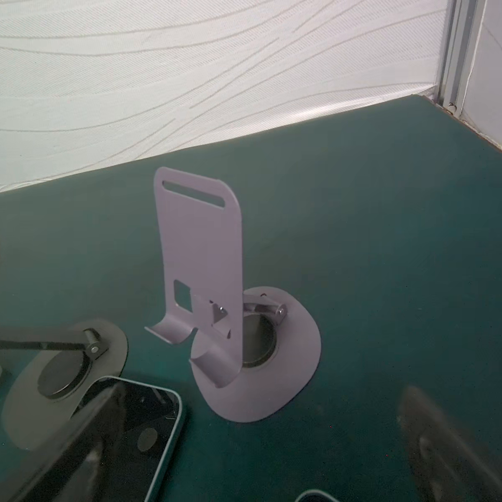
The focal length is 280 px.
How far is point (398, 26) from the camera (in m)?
0.386
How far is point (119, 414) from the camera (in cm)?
9.8
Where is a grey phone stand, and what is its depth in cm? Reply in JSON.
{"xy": [254, 359], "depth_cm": 18.0}
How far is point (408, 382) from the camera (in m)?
0.156
